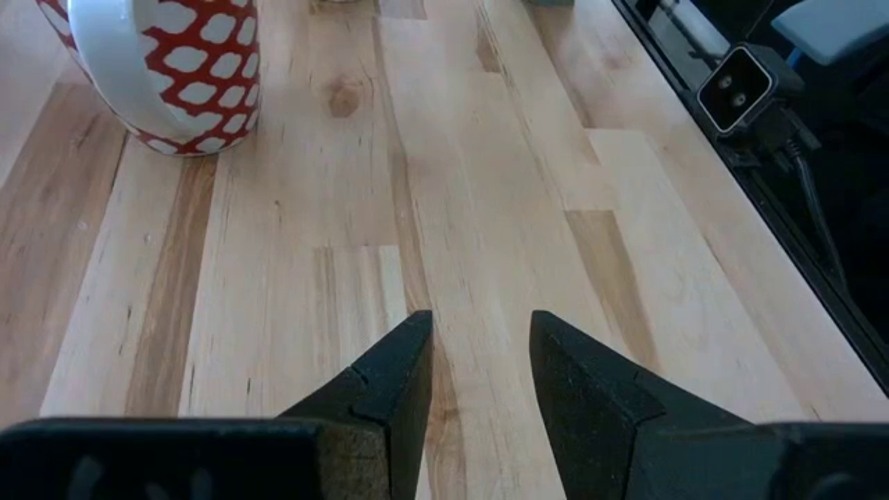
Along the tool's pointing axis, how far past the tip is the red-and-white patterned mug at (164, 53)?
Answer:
3.6 inches
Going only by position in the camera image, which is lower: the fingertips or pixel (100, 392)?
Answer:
pixel (100, 392)
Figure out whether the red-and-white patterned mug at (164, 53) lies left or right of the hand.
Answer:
left
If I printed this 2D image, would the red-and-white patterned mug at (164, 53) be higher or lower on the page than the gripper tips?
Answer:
higher
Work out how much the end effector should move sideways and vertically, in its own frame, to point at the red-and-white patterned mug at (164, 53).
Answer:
left 4.7 inches, up 2.7 inches
